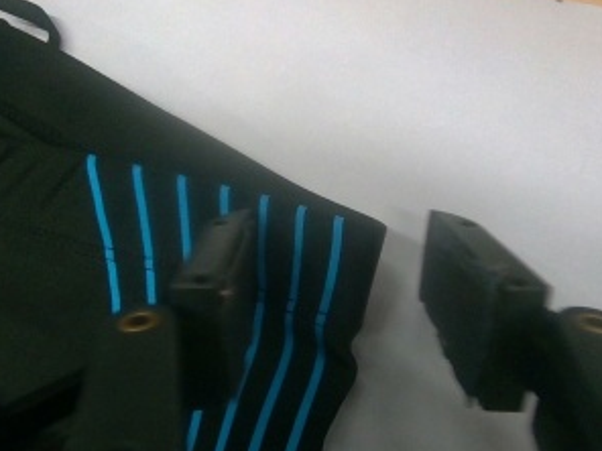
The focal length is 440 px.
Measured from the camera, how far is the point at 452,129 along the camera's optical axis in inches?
5.45

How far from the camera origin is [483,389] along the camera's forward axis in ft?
0.250

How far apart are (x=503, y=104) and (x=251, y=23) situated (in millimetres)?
96

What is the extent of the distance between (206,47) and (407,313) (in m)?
0.119

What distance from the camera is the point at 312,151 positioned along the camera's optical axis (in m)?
0.139

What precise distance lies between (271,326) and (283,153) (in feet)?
0.219

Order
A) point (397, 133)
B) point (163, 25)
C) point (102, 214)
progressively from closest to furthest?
1. point (102, 214)
2. point (397, 133)
3. point (163, 25)

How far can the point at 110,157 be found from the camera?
4.29 inches

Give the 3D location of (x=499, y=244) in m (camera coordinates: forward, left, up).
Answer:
(0.082, -0.037, -0.004)

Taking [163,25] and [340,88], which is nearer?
[340,88]

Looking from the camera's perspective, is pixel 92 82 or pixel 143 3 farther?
pixel 143 3

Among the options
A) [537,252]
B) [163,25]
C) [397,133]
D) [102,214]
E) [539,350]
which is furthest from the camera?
[163,25]

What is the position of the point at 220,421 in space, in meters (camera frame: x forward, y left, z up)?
(0.080, 0.015, -0.036)

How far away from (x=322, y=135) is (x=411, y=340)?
0.068m

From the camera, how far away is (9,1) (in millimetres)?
175

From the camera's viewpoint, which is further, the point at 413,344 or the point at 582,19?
the point at 582,19

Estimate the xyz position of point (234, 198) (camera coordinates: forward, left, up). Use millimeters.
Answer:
(97, 15, 6)

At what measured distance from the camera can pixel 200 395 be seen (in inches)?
2.81

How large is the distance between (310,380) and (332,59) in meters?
0.115

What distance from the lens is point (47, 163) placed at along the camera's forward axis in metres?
0.110

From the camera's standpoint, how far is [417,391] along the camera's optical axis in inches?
4.14

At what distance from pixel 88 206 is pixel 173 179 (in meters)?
0.021

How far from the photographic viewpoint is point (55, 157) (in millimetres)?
111
